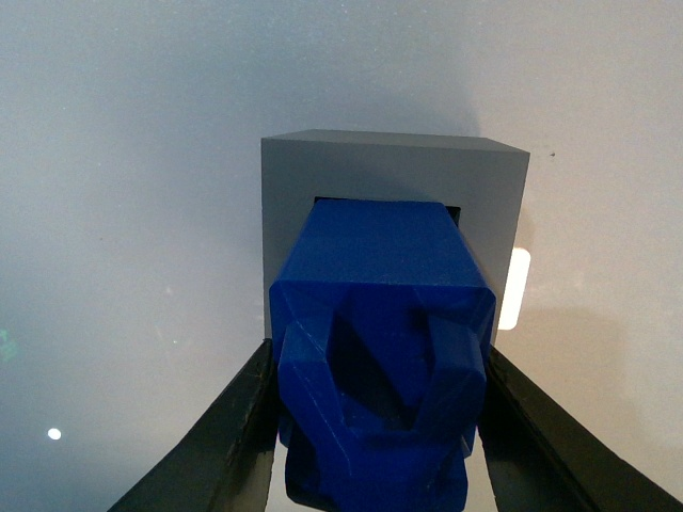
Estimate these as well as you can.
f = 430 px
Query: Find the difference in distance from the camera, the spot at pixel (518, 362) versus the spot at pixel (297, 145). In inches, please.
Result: 3.9 in.
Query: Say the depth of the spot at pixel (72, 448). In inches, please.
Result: 12.0 in.
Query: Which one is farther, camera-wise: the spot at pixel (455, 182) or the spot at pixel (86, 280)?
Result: The spot at pixel (86, 280).
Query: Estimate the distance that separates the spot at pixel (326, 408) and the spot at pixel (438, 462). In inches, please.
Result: 0.9 in.
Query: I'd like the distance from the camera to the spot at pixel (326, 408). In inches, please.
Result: 2.8 in.
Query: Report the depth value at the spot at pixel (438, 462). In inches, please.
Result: 3.0 in.
